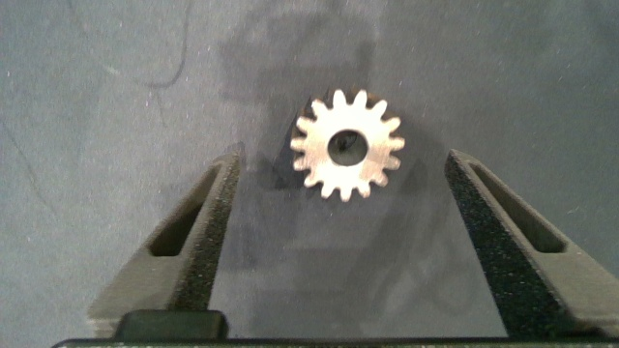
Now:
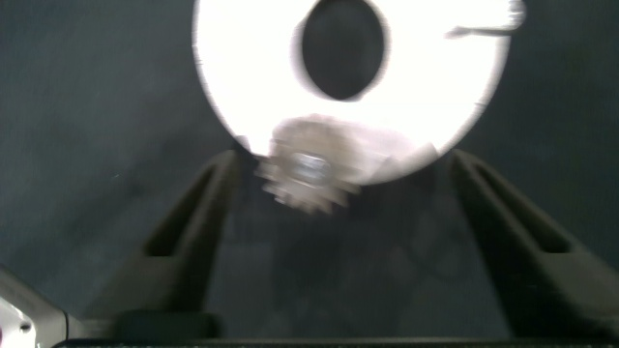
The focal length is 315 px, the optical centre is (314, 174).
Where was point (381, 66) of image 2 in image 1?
out of view
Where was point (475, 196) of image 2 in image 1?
on the gripper
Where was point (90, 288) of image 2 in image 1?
out of view
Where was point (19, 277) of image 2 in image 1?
out of view
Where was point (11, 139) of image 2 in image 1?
out of view
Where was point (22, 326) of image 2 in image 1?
out of view
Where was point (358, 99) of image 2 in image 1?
out of view
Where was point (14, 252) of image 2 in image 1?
out of view
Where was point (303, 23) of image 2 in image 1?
out of view
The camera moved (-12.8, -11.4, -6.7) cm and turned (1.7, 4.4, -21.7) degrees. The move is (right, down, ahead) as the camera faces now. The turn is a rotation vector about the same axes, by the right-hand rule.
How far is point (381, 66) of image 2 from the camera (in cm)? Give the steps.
Same point in image 1: out of view, so can't triangulate
Estimated depth ≈ 14.9 cm
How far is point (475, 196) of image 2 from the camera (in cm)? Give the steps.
Same point in image 1: it moves with the camera, so can't triangulate
Estimated depth ≈ 10.5 cm
